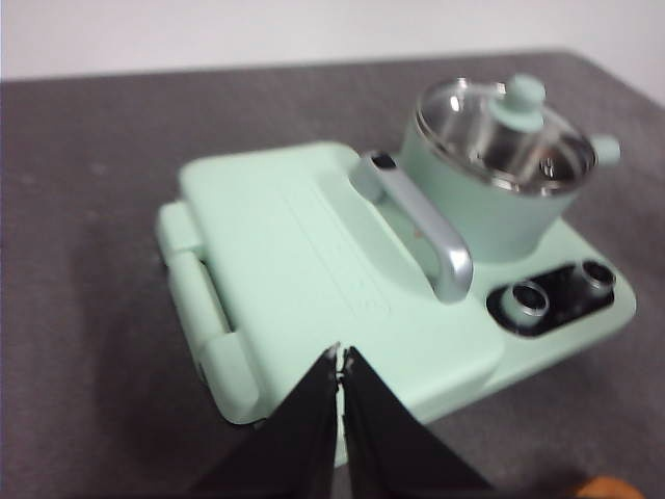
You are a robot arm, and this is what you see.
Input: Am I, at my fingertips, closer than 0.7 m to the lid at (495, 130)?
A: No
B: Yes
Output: B
